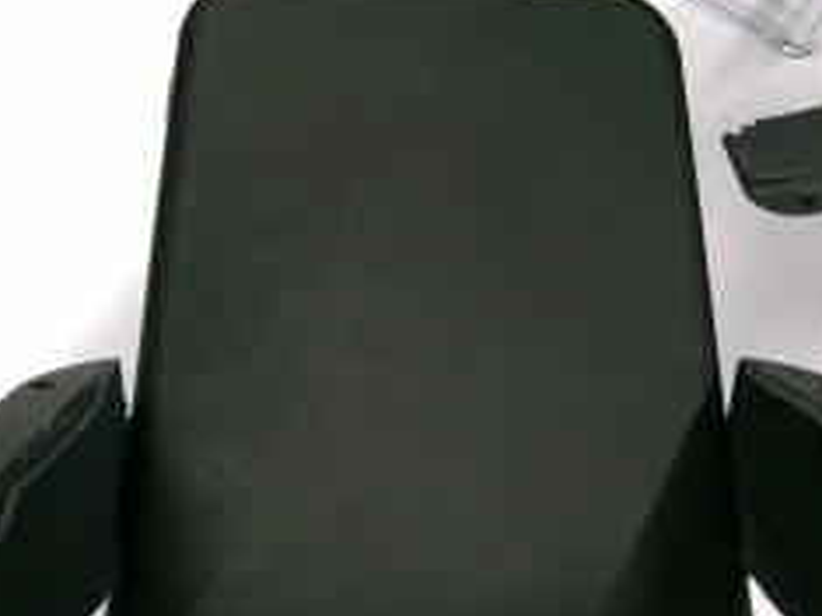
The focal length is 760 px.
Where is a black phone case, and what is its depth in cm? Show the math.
Location: (431, 568)
Edge pixels: (134, 402), (722, 402)
Size in pixels = 722 - 134 = 588 px
Physical size ~ 6.9 cm
Distance from the camera = focal length * physical size / size in pixels = 760 * 6.9 / 588 = 8.9 cm
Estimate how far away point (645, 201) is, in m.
0.097
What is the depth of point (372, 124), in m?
0.100
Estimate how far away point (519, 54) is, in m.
0.103
